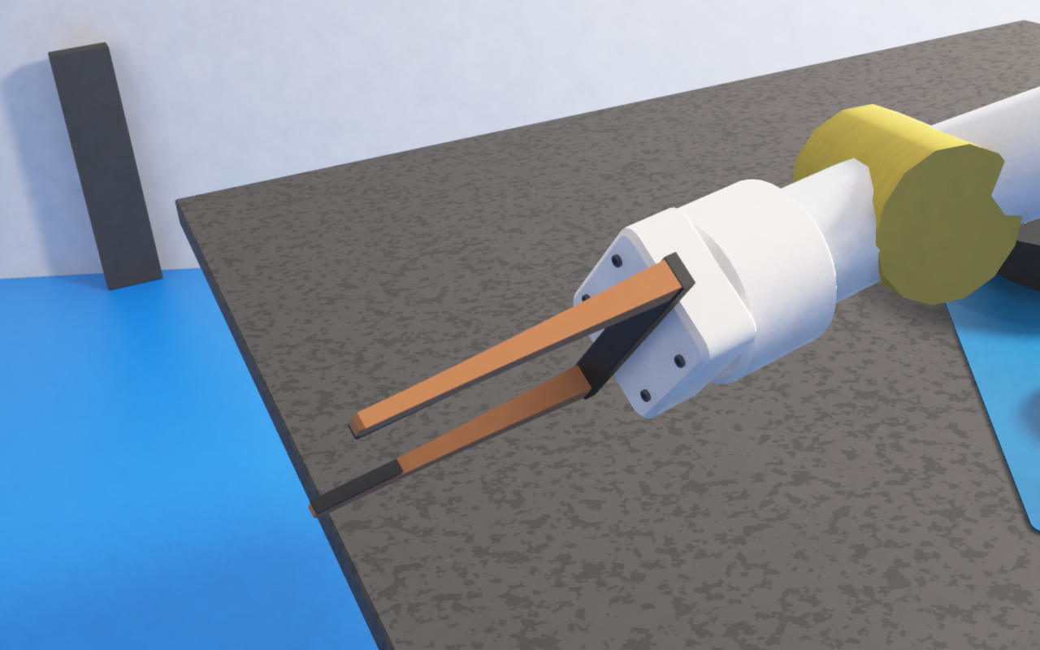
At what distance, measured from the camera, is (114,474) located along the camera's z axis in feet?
9.088

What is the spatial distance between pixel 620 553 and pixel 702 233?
270 mm

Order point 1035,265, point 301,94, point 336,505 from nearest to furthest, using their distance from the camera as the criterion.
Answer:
point 336,505, point 1035,265, point 301,94

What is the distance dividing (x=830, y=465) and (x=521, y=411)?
308 mm

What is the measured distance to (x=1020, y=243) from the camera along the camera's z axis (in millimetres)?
924

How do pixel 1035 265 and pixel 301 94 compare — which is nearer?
pixel 1035 265

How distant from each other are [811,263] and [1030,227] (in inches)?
24.45

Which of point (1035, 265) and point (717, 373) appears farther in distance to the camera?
point (1035, 265)

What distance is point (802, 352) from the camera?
0.911 m

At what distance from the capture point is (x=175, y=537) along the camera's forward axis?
8.256ft

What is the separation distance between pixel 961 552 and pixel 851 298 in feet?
1.066

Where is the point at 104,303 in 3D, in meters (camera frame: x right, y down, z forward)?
(-1.117, -0.058, 3.666)

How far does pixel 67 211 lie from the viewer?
3823 millimetres

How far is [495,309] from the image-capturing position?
1036 millimetres

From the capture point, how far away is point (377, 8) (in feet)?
11.342

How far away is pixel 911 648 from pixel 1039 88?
0.256m

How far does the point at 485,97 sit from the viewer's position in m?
3.514

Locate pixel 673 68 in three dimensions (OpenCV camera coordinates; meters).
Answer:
(0.383, -0.642, 3.414)

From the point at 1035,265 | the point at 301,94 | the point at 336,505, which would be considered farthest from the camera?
the point at 301,94

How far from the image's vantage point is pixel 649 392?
0.514m

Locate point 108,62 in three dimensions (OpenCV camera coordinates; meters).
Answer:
(-1.068, -0.682, 3.539)

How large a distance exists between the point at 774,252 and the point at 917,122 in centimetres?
11.1
